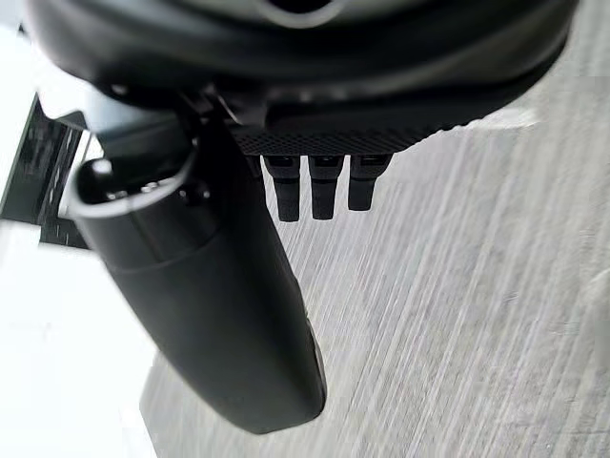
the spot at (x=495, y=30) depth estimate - 41 mm
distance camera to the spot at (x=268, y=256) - 61 mm
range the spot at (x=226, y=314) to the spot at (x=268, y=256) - 14 mm
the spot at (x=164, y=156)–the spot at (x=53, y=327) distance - 1470 mm
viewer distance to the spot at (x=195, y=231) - 49 mm
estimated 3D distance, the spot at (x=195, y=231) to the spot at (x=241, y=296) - 16 mm
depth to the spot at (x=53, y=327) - 1094 mm
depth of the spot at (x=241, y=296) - 57 mm
